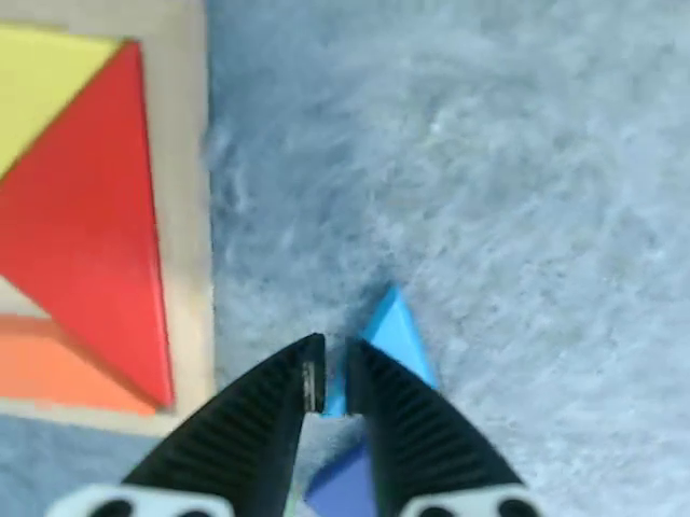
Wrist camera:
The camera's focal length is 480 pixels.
does the red triangle @ (x=92, y=215) exceed 3 inches in distance from the camera
True or false?
true
does the square wooden tray @ (x=193, y=129) exceed 2 inches in distance from the camera
True or false?
true
does the blue triangle @ (x=397, y=334) exceed 2 inches in distance from the camera
True or false?
true
does the yellow triangle @ (x=43, y=77) exceed 2 inches in distance from the camera
True or false?
true
